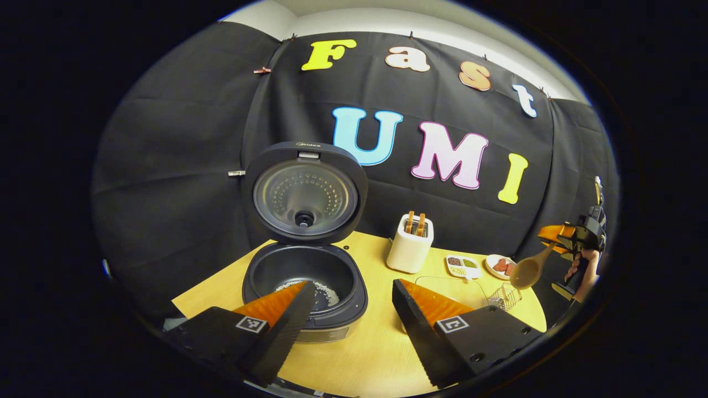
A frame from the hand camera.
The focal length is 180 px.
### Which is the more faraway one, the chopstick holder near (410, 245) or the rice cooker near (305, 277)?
The chopstick holder

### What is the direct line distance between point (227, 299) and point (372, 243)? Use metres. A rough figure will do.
Approximately 0.61 metres

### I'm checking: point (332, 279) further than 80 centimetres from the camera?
No

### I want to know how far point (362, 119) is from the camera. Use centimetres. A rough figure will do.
Approximately 75 centimetres

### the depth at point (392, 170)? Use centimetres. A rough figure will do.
Approximately 78 centimetres

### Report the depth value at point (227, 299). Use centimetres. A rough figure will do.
Approximately 30 centimetres

